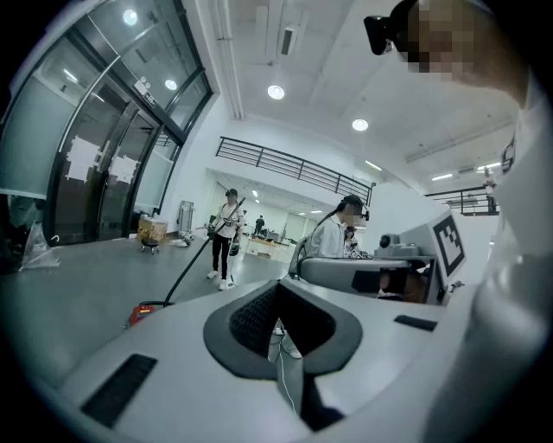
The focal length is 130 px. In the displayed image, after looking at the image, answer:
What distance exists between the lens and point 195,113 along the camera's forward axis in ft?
9.457

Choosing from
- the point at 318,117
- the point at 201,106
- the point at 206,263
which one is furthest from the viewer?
the point at 318,117

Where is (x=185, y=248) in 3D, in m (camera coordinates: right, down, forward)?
(-2.297, 0.757, 2.818)

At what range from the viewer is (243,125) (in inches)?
174.69

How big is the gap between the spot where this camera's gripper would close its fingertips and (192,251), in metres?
3.540

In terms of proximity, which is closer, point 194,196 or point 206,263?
point 206,263

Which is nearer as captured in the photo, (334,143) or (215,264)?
(215,264)

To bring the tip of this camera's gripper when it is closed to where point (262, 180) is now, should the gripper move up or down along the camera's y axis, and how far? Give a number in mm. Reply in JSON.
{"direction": "up", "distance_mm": 1364}

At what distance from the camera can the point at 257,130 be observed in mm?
4495

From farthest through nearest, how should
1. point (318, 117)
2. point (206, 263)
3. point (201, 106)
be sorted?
1. point (318, 117)
2. point (201, 106)
3. point (206, 263)

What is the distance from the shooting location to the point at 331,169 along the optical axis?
4846 mm

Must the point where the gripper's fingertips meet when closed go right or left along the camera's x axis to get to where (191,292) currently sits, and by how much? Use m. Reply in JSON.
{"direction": "left", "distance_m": 1.201}

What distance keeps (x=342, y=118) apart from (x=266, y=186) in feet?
13.616

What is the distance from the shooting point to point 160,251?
2136 mm

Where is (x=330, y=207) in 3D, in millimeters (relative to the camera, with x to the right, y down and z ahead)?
(2116, -448, 5000)

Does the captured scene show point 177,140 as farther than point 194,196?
No

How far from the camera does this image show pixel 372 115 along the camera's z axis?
345.8 cm

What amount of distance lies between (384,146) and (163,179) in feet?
27.234

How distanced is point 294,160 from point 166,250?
4.791 meters

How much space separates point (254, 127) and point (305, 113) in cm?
205.4

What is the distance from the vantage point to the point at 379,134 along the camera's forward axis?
4118 millimetres

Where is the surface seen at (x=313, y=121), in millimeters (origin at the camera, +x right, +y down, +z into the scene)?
(1374, -3743, 4276)

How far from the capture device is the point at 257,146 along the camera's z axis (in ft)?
14.427

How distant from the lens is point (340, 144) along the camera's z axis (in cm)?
461.8

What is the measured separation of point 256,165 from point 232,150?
3.550 ft

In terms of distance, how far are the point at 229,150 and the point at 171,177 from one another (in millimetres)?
2332

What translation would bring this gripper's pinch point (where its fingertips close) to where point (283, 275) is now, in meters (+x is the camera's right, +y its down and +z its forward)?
(0.154, 1.435, 3.119)
